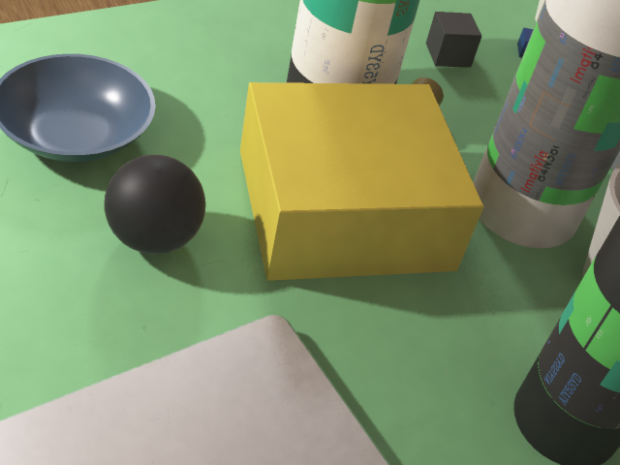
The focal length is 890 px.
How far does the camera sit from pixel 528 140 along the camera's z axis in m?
0.525

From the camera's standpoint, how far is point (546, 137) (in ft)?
1.691

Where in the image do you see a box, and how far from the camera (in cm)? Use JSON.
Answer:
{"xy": [355, 180], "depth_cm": 50.5}

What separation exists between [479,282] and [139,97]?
0.819ft

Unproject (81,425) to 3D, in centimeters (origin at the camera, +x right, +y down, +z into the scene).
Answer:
(-10.8, 9.2, 42.6)

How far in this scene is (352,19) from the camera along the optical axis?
549 millimetres

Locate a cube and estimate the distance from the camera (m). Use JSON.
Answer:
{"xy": [453, 39], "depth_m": 0.682}

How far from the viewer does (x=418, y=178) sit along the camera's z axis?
51.5 centimetres

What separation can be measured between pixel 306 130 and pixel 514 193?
13.6 centimetres

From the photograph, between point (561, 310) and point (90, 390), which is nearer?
point (90, 390)

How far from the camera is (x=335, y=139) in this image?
0.527m

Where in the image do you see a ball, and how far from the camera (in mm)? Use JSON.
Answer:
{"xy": [154, 204], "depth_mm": 481}

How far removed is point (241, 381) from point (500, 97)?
34.3 centimetres

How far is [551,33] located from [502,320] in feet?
0.552

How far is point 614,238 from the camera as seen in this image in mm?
386

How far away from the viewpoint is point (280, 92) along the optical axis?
55.0 cm

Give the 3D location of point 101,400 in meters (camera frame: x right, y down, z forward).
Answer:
(-0.102, 0.082, 0.436)

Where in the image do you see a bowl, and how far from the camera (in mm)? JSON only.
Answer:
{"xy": [72, 107], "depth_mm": 592}

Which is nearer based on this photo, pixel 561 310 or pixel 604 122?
pixel 604 122

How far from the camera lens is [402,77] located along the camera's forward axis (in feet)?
2.236

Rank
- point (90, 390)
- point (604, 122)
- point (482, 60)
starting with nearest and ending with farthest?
point (90, 390), point (604, 122), point (482, 60)
